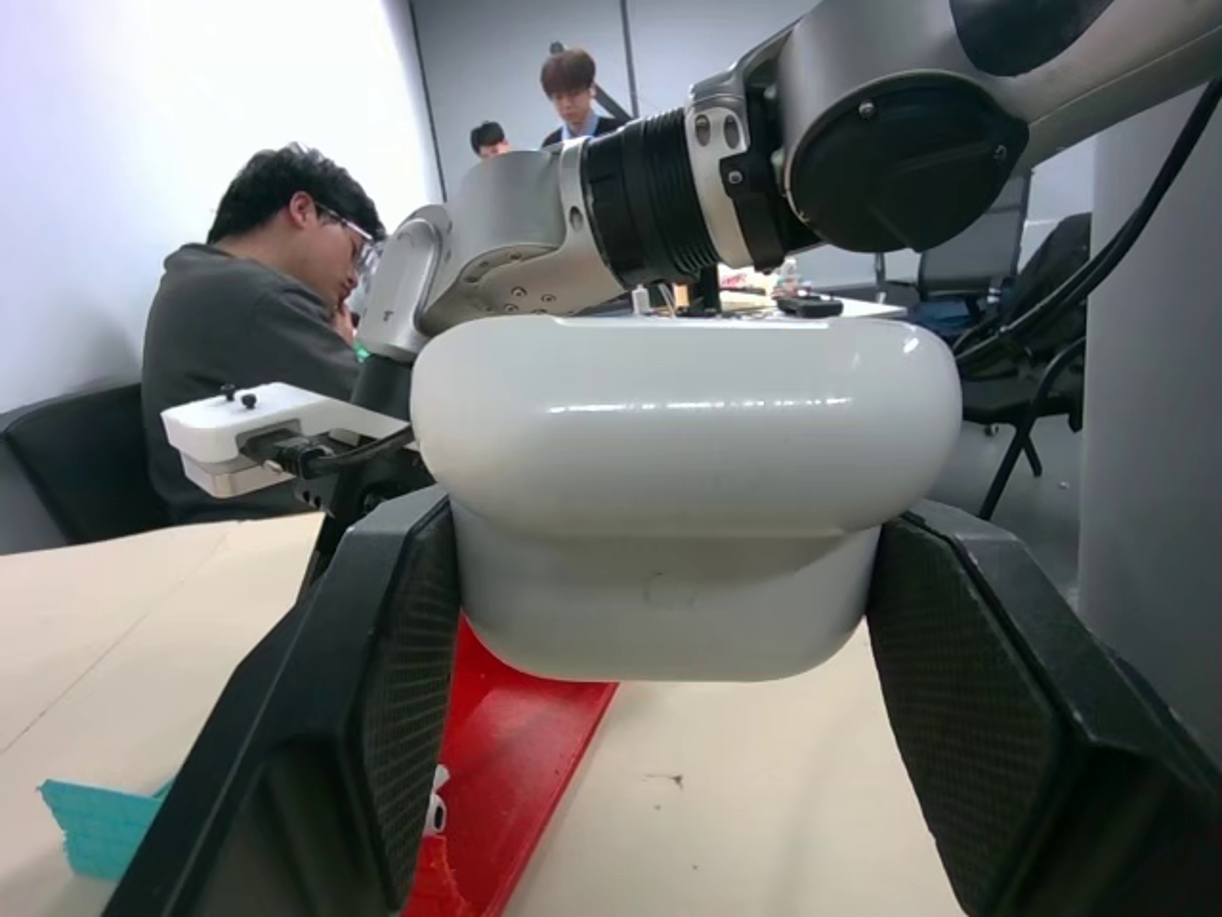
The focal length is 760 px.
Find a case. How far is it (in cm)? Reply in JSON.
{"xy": [684, 490], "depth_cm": 7.4}
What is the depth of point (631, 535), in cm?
8.0
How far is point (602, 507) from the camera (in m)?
0.076
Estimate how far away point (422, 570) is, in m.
0.077
